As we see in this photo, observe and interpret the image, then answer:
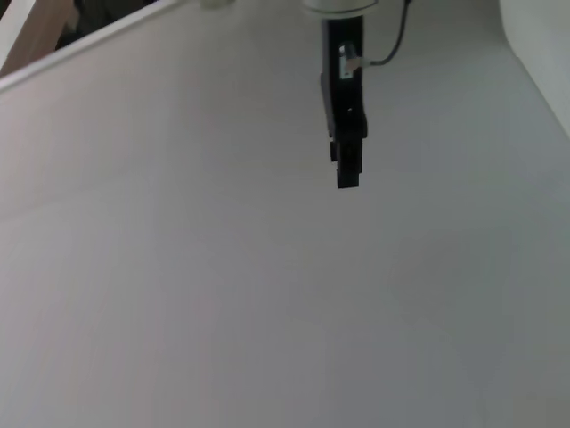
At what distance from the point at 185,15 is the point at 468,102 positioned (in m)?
0.405

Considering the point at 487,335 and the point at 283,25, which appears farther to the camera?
the point at 283,25

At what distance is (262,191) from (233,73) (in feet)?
0.586

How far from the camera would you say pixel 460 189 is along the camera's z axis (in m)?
0.502

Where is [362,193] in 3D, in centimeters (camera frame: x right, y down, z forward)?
(8.0, -2.2, 52.2)

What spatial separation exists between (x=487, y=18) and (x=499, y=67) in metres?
0.065

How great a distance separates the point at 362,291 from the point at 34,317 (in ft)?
1.119

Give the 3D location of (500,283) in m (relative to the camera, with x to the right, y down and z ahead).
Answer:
(0.180, 0.055, 0.446)

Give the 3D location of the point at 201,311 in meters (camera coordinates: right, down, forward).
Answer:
(-0.074, 0.091, 0.521)

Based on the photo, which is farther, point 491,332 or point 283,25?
point 283,25

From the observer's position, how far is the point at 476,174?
503 mm

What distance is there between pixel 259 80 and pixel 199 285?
25.6cm

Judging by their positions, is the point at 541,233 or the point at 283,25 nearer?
the point at 541,233

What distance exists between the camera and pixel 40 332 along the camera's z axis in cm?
55.8

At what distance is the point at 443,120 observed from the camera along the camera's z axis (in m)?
0.540

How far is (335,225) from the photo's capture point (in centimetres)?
52.6

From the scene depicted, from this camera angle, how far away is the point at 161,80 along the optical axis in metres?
0.696

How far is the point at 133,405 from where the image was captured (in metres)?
0.490

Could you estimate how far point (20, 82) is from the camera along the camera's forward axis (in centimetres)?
80.9

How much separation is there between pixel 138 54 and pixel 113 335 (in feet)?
1.286

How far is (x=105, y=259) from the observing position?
588 millimetres
